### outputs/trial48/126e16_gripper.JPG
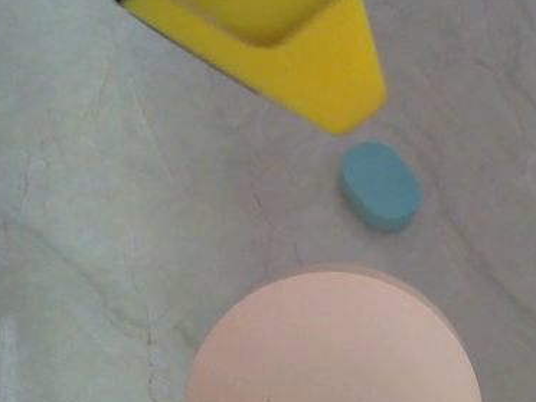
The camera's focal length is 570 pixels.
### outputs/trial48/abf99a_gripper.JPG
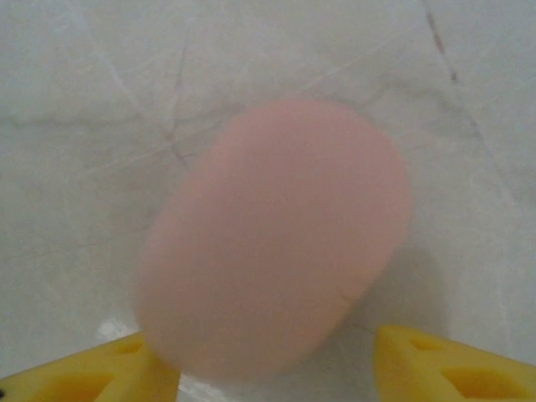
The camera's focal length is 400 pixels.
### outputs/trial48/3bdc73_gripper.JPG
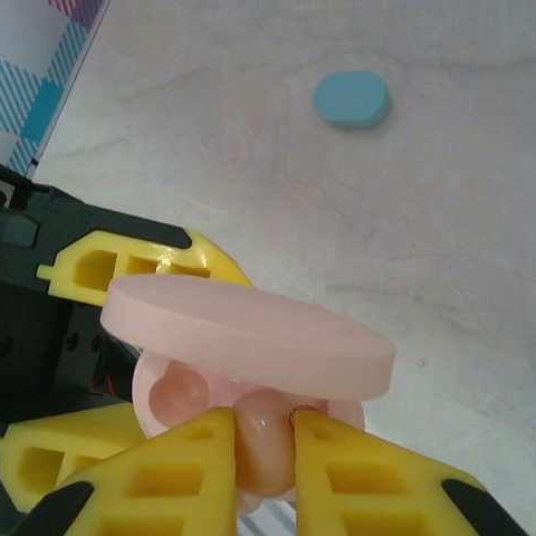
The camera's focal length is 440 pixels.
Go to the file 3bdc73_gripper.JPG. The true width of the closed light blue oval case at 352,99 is 44 mm.
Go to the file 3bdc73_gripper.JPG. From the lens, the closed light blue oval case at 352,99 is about 343 mm away.
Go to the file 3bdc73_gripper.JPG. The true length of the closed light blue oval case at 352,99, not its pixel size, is 62 mm.
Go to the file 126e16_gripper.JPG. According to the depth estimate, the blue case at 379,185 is 358 mm from the camera.
